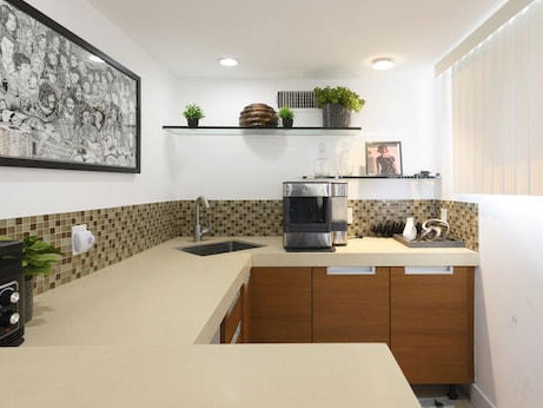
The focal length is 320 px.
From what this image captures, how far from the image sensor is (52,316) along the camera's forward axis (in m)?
1.10

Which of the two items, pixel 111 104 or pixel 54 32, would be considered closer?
pixel 54 32

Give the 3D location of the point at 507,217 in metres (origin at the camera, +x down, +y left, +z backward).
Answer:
(0.07, -1.27, -1.61)

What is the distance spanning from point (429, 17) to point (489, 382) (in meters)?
2.08

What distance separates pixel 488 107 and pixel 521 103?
28 cm

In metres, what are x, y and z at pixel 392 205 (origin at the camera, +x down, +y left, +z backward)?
(0.01, -0.98, -2.48)

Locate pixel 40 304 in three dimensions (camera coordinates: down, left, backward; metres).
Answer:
(0.35, 0.80, -1.22)

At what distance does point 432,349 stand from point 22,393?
2.03 metres

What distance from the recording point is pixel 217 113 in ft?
8.56

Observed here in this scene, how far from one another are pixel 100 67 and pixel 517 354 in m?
2.56

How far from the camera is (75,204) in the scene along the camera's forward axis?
152cm

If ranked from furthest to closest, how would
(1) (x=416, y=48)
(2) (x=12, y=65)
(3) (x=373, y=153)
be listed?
(3) (x=373, y=153)
(1) (x=416, y=48)
(2) (x=12, y=65)

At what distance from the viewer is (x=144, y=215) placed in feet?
6.94

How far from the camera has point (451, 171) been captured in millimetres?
2215

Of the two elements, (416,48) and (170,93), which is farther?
(170,93)

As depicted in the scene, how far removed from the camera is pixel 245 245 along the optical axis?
7.98ft

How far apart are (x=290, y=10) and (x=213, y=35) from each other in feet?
1.73

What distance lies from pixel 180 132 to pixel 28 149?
139 cm

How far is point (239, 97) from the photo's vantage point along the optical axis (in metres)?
2.59

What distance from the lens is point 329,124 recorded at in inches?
91.6

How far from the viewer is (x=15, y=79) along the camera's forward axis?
3.85 ft

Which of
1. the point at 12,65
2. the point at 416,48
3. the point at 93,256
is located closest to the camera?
the point at 12,65

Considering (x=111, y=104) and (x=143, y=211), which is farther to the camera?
(x=143, y=211)
